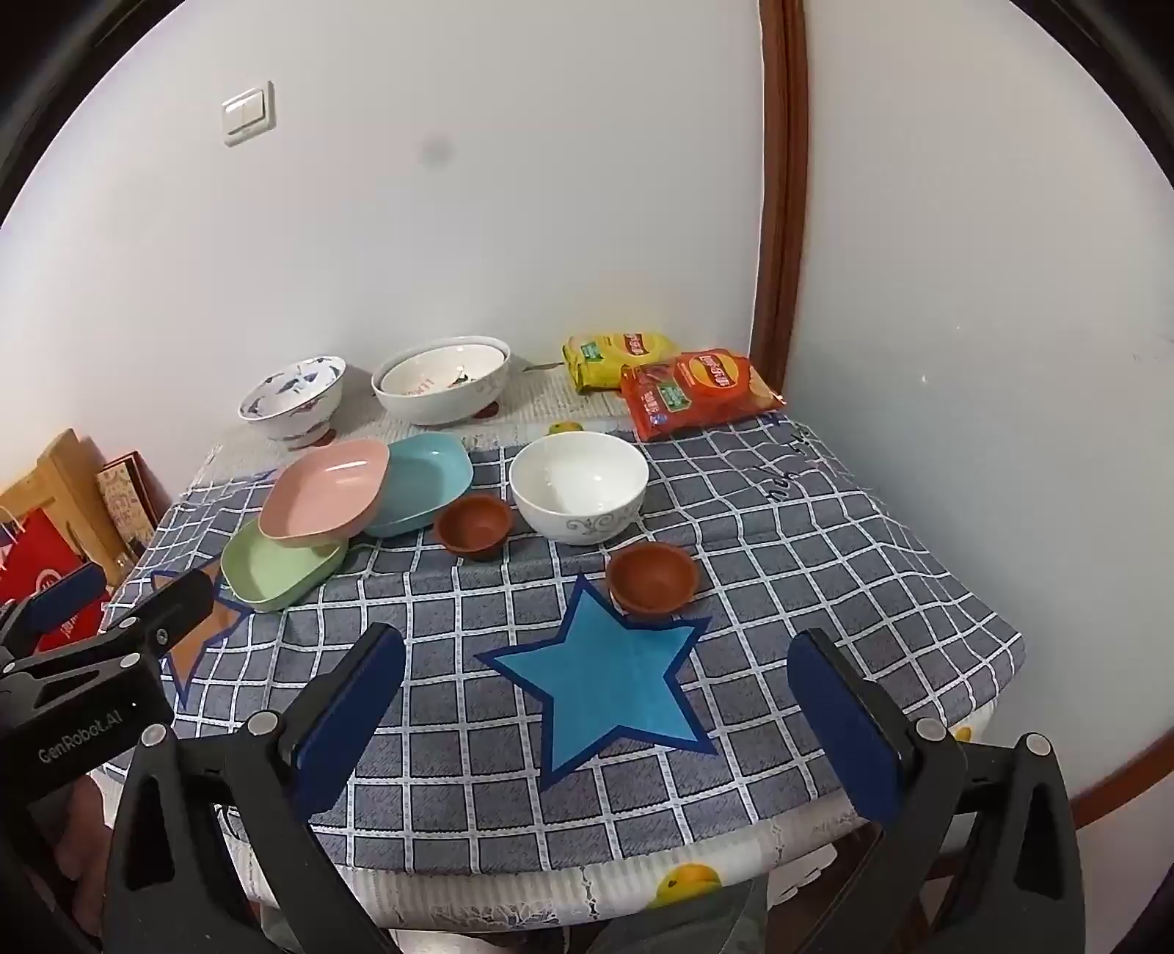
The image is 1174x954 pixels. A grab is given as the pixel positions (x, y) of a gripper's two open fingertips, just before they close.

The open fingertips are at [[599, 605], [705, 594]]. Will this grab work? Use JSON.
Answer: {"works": true}

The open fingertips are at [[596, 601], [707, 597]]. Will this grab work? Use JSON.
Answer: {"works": true}

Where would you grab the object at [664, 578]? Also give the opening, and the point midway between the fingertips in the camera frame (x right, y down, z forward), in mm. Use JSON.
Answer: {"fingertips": [[595, 584], [705, 595]], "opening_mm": 90, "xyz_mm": [43, 73, 359]}

